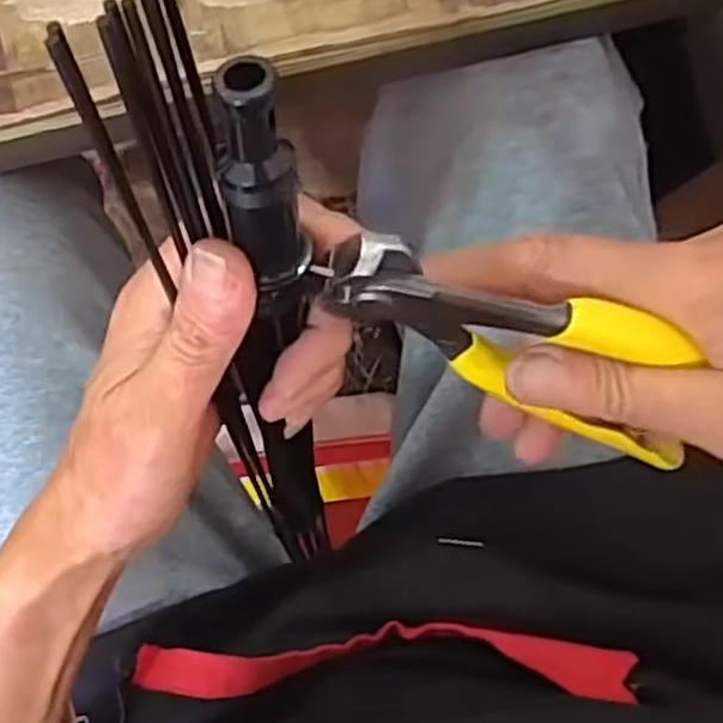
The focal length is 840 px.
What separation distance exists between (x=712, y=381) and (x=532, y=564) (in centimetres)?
25.9

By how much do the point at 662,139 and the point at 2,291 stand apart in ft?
3.40

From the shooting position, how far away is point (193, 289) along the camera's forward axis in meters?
0.21

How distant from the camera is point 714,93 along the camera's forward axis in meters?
1.08

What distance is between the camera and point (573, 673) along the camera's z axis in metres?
0.40

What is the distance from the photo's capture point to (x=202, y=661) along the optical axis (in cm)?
40.6

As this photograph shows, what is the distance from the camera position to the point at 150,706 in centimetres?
41.1

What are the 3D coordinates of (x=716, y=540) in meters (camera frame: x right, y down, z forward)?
(0.165, 0.088, 0.452)

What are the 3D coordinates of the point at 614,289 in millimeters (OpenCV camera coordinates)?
(63, -19, 239)

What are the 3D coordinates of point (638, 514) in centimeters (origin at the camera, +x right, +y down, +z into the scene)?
(13.0, 7.7, 45.3)

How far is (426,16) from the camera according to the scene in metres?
0.37

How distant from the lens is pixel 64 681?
293 millimetres

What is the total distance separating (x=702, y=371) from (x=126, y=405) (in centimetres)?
15.0

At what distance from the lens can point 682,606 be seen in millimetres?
451

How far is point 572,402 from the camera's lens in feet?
0.80

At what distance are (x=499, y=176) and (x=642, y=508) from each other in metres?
0.18

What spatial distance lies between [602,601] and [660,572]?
0.03 m
